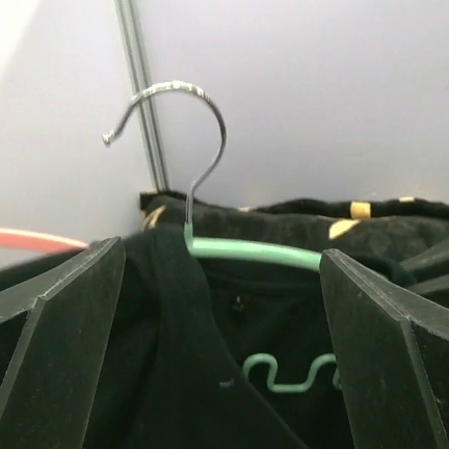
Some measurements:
1. For this frame, decide whether the end effector is aligned with the black t-shirt at (191, 318) to within 3 centimetres. Return a boolean.
False
2. From this vantage point, how far off is the black t-shirt at (191, 318)?
Around 19.3 centimetres.
